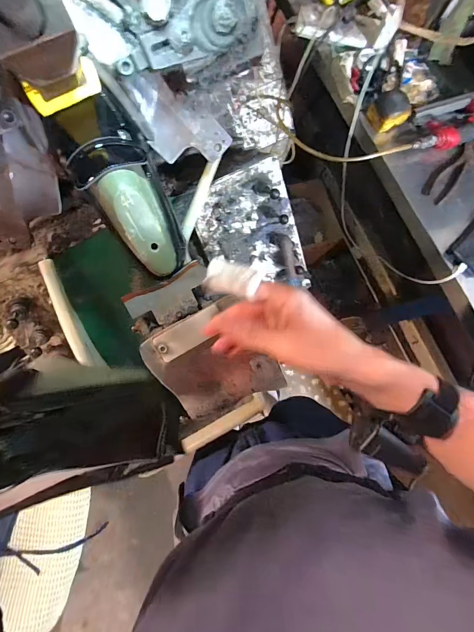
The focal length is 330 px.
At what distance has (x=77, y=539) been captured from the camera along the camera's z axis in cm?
99.4

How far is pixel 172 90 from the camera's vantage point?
0.393 m

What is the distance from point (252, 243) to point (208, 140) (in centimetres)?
36.3

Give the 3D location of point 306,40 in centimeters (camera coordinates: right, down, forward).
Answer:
(17.0, -69.1, 76.6)

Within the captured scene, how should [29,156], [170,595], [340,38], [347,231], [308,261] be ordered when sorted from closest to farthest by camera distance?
[170,595]
[29,156]
[340,38]
[347,231]
[308,261]

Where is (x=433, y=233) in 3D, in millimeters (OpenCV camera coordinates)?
(440, -195, 757)

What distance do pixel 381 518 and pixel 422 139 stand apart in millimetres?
772

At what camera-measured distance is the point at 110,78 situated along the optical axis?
34.1 centimetres

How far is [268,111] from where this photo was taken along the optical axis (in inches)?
34.93

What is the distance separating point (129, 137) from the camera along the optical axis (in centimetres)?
35.2

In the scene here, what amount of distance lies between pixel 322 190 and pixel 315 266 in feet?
1.227

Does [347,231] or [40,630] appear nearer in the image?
[40,630]

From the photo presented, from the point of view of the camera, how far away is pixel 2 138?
340 mm

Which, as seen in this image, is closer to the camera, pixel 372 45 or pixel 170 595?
pixel 170 595

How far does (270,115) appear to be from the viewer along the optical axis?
894 millimetres

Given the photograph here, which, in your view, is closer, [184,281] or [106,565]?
[184,281]

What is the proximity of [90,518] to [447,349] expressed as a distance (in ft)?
5.105

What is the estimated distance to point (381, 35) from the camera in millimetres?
730

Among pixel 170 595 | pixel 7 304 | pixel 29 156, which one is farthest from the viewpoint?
pixel 7 304

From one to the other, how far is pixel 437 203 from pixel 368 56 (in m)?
0.381

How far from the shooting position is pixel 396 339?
4.855 feet

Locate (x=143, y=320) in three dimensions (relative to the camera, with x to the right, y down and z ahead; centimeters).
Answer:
(-11.9, 0.1, 40.4)

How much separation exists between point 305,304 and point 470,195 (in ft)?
2.326
